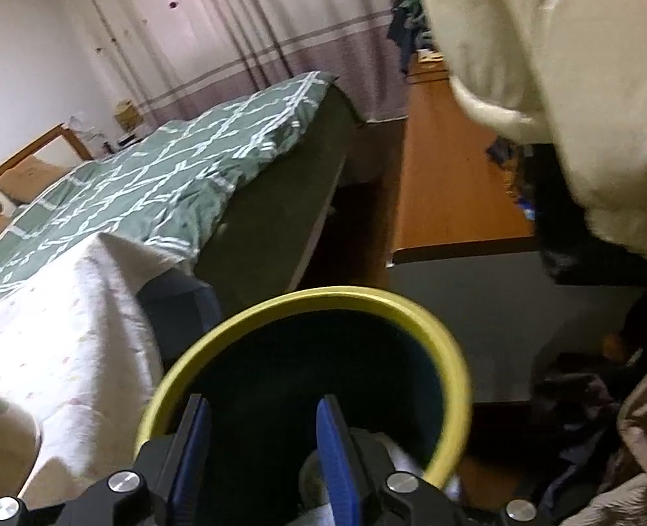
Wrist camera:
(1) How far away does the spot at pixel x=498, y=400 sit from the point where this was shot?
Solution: I'd say 0.677 meters.
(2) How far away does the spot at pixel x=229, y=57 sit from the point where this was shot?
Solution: I'd say 2.673 meters.
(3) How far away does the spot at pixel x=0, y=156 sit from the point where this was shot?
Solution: I'd say 2.093 meters.
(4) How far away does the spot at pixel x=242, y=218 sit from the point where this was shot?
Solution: I'd say 1.021 meters.
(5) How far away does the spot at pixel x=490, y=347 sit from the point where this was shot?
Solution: I'd say 0.603 meters.
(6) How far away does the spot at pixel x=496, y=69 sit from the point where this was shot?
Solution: I'd say 0.203 meters.
